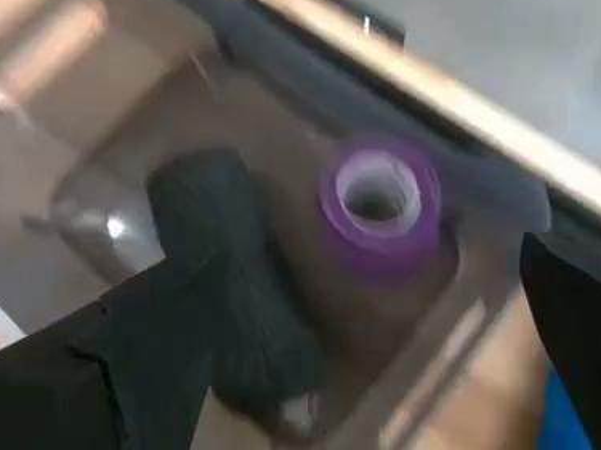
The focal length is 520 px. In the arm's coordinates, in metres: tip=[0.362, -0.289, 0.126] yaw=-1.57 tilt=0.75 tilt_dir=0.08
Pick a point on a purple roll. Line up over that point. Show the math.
Purple roll: at (379, 186)
Spot straight below the gripper: (383, 316)
Error right in the image ≈ -0.001 m
Error up in the image ≈ 0.041 m
Image right, in the arm's axes = (cos(yaw), sin(yaw)) = (cos(-1.57), sin(-1.57)) = (0.001, -1.000)
Image up, in the arm's axes = (-sin(yaw), cos(yaw)) = (1.000, 0.001)
Move = error right * image right + error up * image up = -0.001 * (0.001, -1.000) + 0.041 * (1.000, 0.001) = (0.041, 0.001) m
Goal = tip + move = (0.362, -0.289) + (0.041, 0.001) = (0.403, -0.288) m
Distance to move = sqrt(0.041^2 + 0.001^2) = 0.041 m
Lined up before moving (within 0.02 m)? 0.041 >= 0.02, so no
